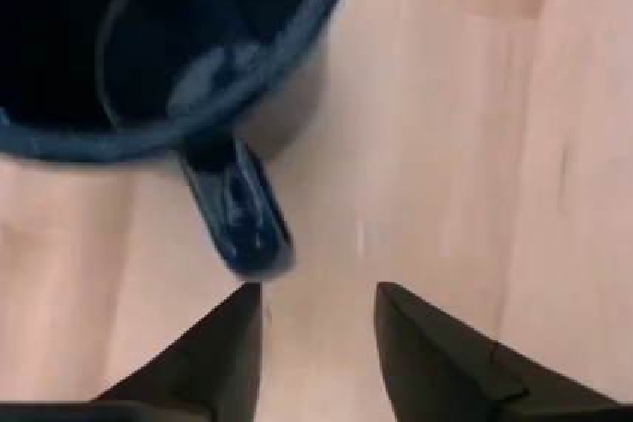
does the gripper need to shift left to line up with the navy mug
yes
How much do I need to move up or down, in my own frame, to center the gripper on the navy mug? A rough figure will do. Write numbers in words.
five centimetres up
How much more forward travel do the fingers need to be level with the navy mug? A rough figure will do. Write numbers in words.
eight centimetres
